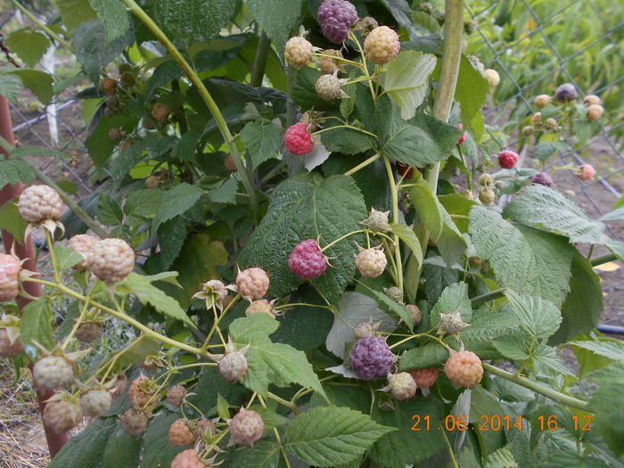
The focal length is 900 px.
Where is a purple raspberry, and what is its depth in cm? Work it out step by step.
Location: (371, 358)
Edges: (357, 341), (385, 375)
Size in the image = sqrt((385 - 357)**2 + (375 - 341)**2) = 44 px
Physical size ~ 1.8 cm
Depth = focal length * physical size / size in the image = 900 * 1.8 / 44 = 36.8 cm
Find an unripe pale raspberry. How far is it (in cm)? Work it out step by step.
Location: (40, 204)
Edges: (18, 201), (64, 207)
Size in the image = sqrt((64 - 18)**2 + (207 - 201)**2) = 46 px
Physical size ~ 1.6 cm
Depth = focal length * physical size / size in the image = 900 * 1.6 / 46 = 31.3 cm
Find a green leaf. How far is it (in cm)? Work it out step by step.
Location: (308, 222)
Edges: (271, 292), (352, 179)
Size in the image = sqrt((352 - 271)**2 + (292 - 179)**2) = 139 px
Physical size ~ 6.1 cm
Depth = focal length * physical size / size in the image = 900 * 6.1 / 139 = 39.5 cm
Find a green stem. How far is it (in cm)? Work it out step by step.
Location: (394, 219)
Edges: (387, 157), (401, 291)
Size in the image = sqrt((401 - 387)**2 + (291 - 157)**2) = 135 px
Physical size ~ 5.9 cm
Depth = focal length * physical size / size in the image = 900 * 5.9 / 135 = 39.3 cm
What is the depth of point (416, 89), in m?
0.398
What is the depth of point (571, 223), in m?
0.417
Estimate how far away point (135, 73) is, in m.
0.507
